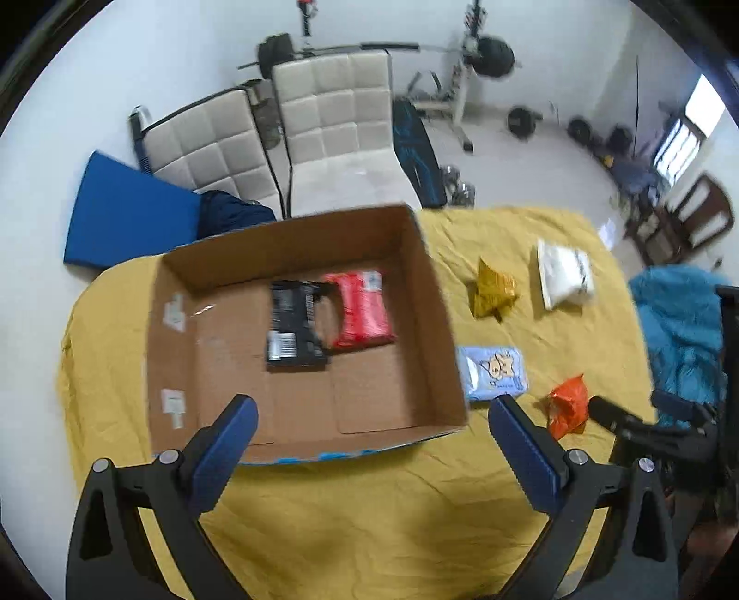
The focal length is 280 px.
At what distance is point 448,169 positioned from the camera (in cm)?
139.0

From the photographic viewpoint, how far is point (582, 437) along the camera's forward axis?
12.66 inches

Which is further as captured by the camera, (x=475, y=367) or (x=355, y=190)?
(x=355, y=190)

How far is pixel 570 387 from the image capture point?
321 millimetres

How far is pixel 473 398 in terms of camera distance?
339 millimetres

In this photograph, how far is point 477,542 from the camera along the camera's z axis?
27.8 cm

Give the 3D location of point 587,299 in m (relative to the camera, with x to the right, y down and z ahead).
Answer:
(0.361, -0.022, 0.370)

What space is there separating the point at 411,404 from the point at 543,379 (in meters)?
0.21

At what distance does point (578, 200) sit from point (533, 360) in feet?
6.29

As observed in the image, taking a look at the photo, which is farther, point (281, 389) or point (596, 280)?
point (596, 280)

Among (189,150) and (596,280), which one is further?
(189,150)

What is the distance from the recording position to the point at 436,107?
5.457 ft

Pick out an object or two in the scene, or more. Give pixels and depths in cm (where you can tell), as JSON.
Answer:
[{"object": "orange packet", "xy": [567, 406], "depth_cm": 30.6}, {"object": "open cardboard box", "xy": [434, 313], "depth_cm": 30.5}, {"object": "light blue pack", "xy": [494, 371], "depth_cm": 35.0}, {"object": "yellow tablecloth", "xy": [369, 517], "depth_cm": 29.7}, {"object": "gold packet", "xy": [492, 288], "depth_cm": 37.9}, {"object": "bench", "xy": [462, 69]}]

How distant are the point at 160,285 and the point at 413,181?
4.236 feet

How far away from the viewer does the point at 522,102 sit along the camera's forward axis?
5.443ft

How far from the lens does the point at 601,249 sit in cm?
45.3

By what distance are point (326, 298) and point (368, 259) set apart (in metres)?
0.08

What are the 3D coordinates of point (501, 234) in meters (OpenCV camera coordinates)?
(0.232, -0.140, 0.454)
